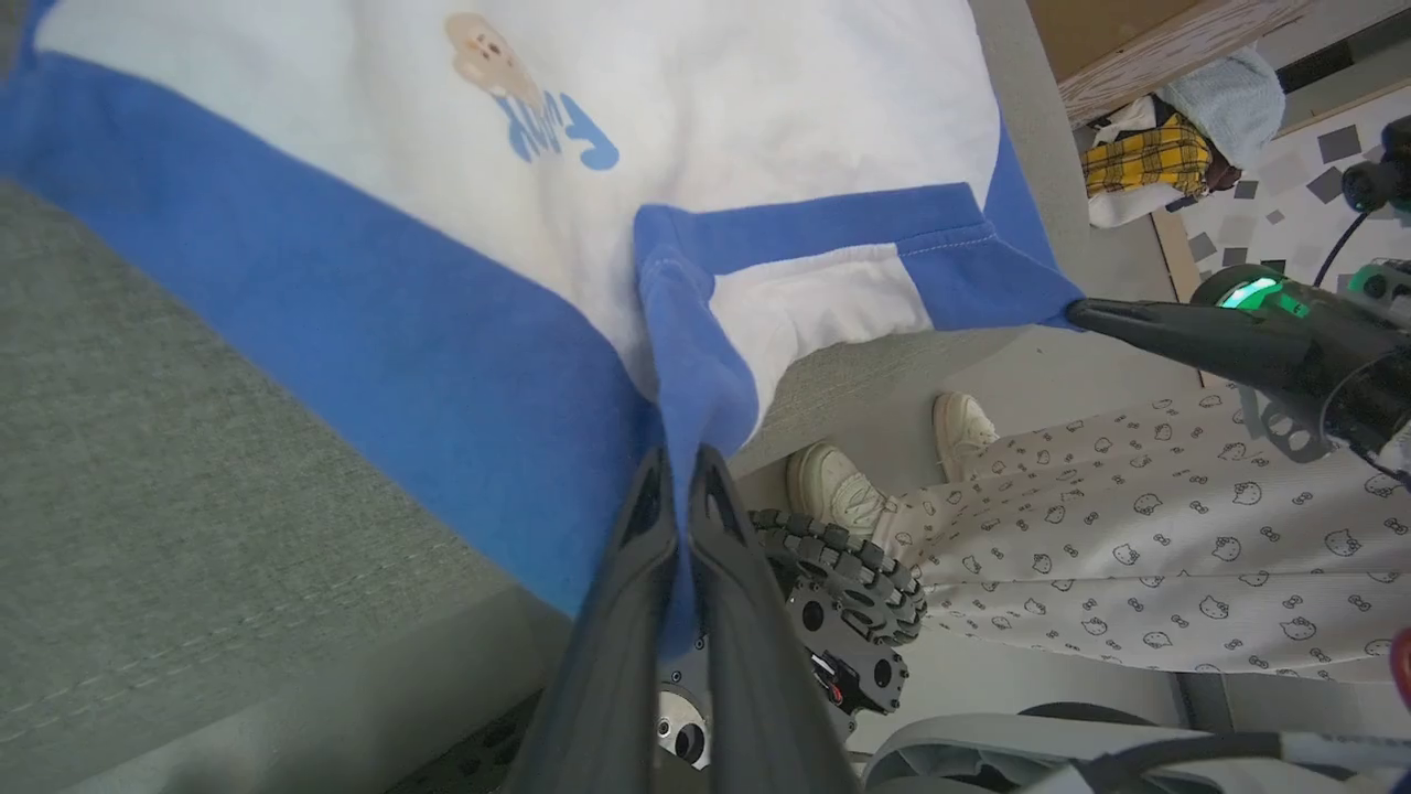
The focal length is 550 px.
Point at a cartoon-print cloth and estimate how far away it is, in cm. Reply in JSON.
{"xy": [1133, 542], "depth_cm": 42.0}
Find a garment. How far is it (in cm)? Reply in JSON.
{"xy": [1227, 95], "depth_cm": 89.6}
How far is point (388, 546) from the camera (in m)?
0.146
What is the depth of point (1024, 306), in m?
0.230
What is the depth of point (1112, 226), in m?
1.231
